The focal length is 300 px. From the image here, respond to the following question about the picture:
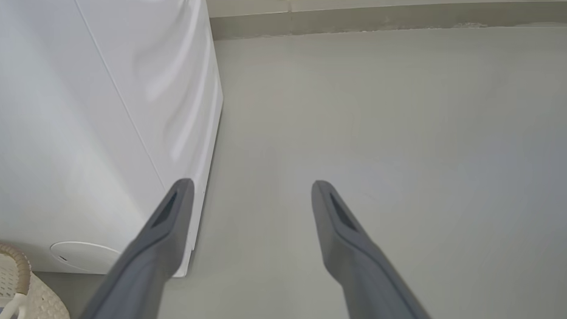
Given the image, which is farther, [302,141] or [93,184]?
[302,141]

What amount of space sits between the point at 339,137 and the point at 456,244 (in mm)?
244

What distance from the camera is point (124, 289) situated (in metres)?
0.061

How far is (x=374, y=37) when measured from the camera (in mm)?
819

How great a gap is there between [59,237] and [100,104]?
198mm

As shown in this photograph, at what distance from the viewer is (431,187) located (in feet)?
1.602

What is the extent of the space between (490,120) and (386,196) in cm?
27.7

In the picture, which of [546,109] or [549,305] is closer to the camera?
[549,305]

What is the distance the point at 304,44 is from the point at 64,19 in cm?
72.5

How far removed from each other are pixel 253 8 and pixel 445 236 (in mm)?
704

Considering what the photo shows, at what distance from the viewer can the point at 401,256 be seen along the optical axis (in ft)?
1.365

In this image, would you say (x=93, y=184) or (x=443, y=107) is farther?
(x=443, y=107)

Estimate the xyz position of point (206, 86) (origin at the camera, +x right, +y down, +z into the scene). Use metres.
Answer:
(-0.129, -0.125, 0.494)

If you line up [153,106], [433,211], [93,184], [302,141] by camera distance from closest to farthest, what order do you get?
[93,184]
[153,106]
[433,211]
[302,141]

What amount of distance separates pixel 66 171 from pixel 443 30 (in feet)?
3.053

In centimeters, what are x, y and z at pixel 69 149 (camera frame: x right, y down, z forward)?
(-15.2, -0.7, 19.4)

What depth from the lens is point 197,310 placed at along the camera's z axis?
0.375 m

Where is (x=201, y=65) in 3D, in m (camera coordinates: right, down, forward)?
(-0.132, -0.153, 0.467)

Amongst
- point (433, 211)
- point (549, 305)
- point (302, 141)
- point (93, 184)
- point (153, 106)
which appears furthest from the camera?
point (302, 141)

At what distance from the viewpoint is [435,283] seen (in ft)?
1.284

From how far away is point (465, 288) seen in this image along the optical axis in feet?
1.269

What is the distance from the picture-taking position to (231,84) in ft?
2.310

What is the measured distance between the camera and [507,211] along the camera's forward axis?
17.89 inches
